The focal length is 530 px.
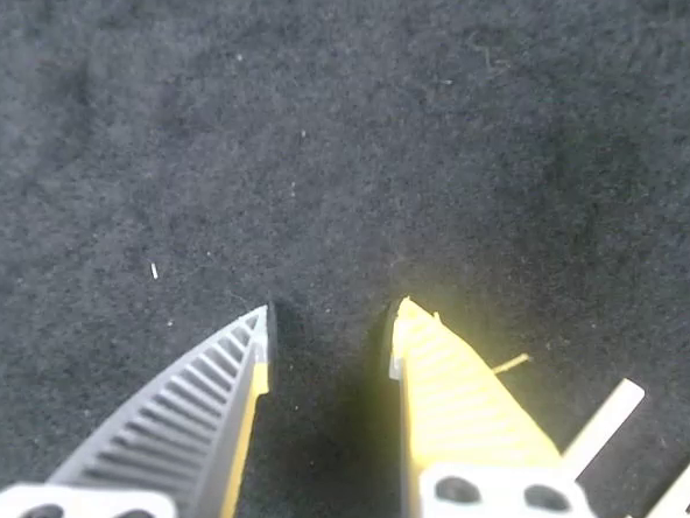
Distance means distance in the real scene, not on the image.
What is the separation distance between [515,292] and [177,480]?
0.09 metres

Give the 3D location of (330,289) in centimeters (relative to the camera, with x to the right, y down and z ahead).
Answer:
(-0.3, 0.7, 12.4)

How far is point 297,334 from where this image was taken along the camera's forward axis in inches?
4.95

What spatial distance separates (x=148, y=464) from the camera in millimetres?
78

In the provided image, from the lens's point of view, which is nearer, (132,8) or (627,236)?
(132,8)

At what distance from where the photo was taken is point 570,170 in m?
0.13

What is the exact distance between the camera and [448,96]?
0.12m

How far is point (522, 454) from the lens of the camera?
0.08 meters

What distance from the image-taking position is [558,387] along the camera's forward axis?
0.14m

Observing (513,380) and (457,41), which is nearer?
(457,41)

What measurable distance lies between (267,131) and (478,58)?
4.9 cm

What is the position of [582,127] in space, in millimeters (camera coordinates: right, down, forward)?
(55, -30, 124)

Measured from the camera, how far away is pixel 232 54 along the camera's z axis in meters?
0.11

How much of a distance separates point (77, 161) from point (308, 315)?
60mm

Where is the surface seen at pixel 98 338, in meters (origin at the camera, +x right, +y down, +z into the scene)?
(-0.056, 0.018, 0.120)

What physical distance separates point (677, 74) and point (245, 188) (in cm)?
10.2

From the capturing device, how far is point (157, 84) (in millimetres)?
108

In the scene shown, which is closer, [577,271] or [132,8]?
[132,8]

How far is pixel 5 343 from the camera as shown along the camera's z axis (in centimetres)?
11.8

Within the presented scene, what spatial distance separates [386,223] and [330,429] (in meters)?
0.05

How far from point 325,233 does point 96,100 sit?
0.182 feet
